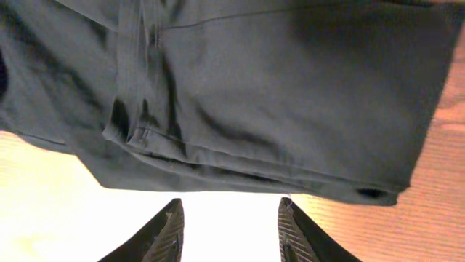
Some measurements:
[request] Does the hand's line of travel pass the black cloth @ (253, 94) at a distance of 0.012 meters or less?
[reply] Nope.
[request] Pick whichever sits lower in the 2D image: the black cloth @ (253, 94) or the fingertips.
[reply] The fingertips.
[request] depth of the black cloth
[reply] 0.199 meters.
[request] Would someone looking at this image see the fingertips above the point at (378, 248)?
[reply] Yep.
